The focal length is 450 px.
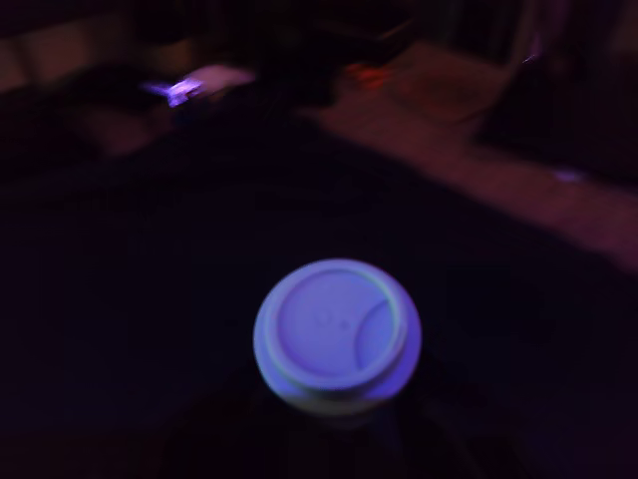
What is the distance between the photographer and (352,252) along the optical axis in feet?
1.09

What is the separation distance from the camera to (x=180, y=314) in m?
0.29

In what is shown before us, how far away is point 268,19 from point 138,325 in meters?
0.42

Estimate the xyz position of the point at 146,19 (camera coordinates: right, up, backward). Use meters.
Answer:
(-0.203, 0.258, -0.522)

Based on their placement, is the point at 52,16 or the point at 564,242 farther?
the point at 52,16

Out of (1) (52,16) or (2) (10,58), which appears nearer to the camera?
(1) (52,16)

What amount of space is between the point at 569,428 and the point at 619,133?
1.040ft

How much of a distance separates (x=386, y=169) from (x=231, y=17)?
0.980 feet

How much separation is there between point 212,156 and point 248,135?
1.64 inches

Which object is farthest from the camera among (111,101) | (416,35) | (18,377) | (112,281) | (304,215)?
(416,35)

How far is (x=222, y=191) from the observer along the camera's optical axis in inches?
14.88

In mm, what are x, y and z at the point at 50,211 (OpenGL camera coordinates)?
(-213, 25, -355)

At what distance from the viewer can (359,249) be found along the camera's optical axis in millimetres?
335

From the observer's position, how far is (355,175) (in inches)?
15.45

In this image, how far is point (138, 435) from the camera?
239 millimetres

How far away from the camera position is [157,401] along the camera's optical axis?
25.3cm

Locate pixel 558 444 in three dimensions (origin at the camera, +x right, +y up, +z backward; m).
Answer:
(0.125, -0.106, -0.239)

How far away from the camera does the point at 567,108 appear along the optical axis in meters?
0.46

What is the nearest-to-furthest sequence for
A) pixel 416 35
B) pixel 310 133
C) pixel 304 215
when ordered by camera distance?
pixel 304 215, pixel 310 133, pixel 416 35

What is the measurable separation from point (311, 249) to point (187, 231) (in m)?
0.10

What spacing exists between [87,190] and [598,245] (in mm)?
408

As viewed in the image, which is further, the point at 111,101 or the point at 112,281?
the point at 111,101

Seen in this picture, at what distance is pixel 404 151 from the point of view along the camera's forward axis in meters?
0.43
